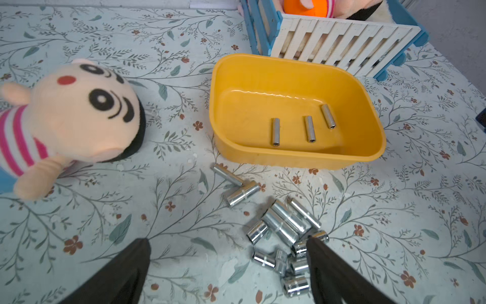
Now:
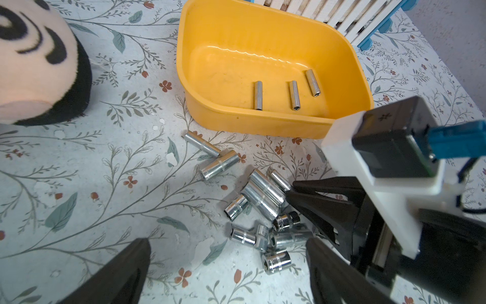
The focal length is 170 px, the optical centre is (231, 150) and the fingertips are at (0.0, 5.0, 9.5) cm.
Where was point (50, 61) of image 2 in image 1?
[125, 120]
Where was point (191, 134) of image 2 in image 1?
[218, 166]
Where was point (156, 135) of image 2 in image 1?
[190, 167]
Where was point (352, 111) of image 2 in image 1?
[366, 144]
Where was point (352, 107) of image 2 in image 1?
[366, 139]
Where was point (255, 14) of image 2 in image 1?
[272, 65]
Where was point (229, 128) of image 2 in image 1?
[251, 161]
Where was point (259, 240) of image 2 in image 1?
[279, 264]
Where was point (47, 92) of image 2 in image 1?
[122, 142]
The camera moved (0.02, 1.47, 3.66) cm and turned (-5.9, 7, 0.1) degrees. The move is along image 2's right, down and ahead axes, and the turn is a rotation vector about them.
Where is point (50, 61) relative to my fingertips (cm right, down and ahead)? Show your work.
Same point in image 1: (125, 120)
Lens distortion: small
Without the rotation = (125, 120) rotated by (5.9, -7, -0.1) degrees = (90, 98)
Disparity in x = 90 - 50 = 40 px
Pixels from centre = 90 - 231 = -141 px
Depth = (focal length * move right - pixels from centre * move ahead) / disparity = (170 * 0.02 - (-141) * 3.66) / 40 = (3.4 - (-516.06)) / 40 = 519.46 / 40 = 13.0 cm
Right of the camera: about -13.9 cm
Down from the camera: about -6.4 cm
Offset = (right, down, depth) - fingertips = (-13.9, -6.4, 13.0) - (0.0, 5.0, 9.5) = (-13.9, -11.4, 3.5) cm
Between the fingers? no
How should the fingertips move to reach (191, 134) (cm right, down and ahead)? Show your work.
Same point in image 1: (218, 166)
Lens distortion: small, but non-square pixels can throw off triangulation
Depth by eye: about 20.2 cm
Right of the camera: about -4.7 cm
Down from the camera: about -1.7 cm
Offset = (right, down, depth) - fingertips = (-4.7, -1.7, 20.2) - (0.0, 5.0, 9.5) = (-4.7, -6.7, 10.7) cm
Between the fingers? no
